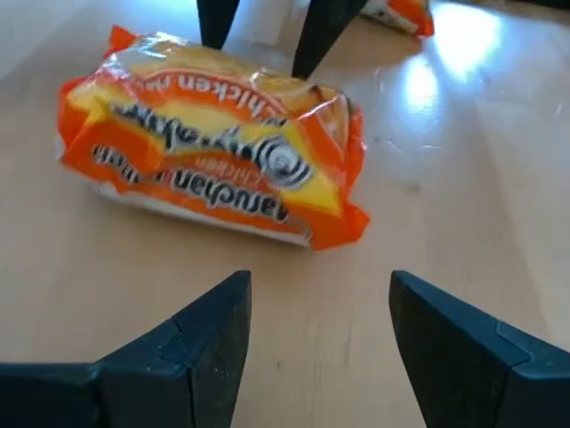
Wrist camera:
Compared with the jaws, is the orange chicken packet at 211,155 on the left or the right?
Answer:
Left, no doubt.
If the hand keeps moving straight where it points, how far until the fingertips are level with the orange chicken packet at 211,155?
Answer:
I'd say 0.049 m.
